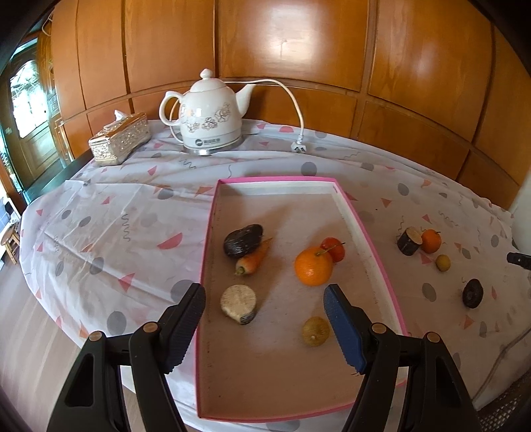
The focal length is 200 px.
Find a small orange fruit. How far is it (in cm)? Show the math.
Position in the image: (314, 264)
Edge pixels: (294, 266), (333, 266)
Span in the image = 333 − 294 = 39 px
Real span ≈ 4.0 cm
Distance = focal length × real span / span in the image = 200 × 4.0 / 39 = 20.5 cm
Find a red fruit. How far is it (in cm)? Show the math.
Position in the image: (336, 252)
Edge pixels: (325, 238), (343, 258)
Span in the image = √((343 − 325)² + (258 − 238)²) = 27 px
Real span ≈ 3.1 cm
Distance = focal length × real span / span in the image = 200 × 3.1 / 27 = 23.0 cm
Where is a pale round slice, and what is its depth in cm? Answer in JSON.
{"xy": [238, 299], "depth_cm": 17.4}
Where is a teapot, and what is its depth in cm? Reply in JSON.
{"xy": [211, 111], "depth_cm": 36.2}
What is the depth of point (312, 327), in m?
0.16
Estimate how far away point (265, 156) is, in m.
0.38
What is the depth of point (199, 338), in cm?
14.9
